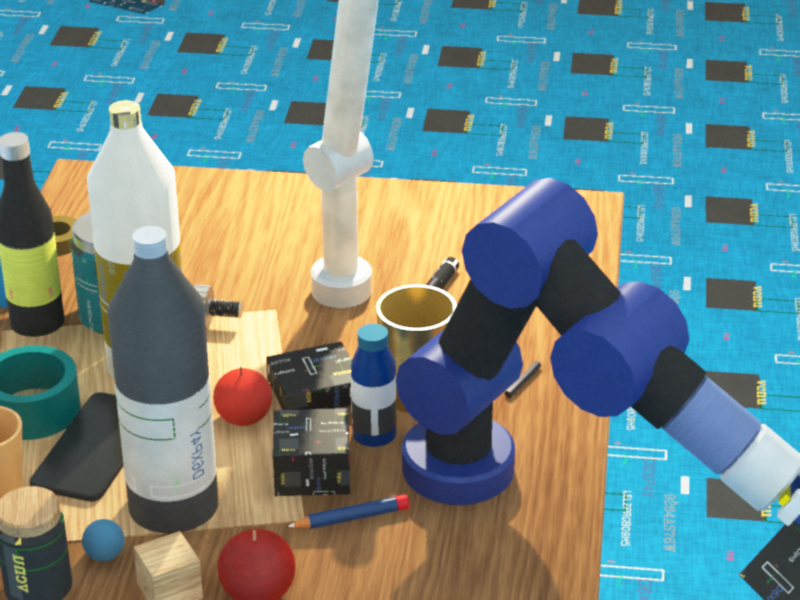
camera depth of point (394,342) (feet) = 7
estimated depth of the jar at (33,546) (feet) = 6
the bottle at (373,388) distance to camera (feet) = 7
estimated depth of point (104,537) (feet) = 6
more remote of point (1,258) and point (178,551) = point (1,258)
point (464,489) camera distance (feet) = 6
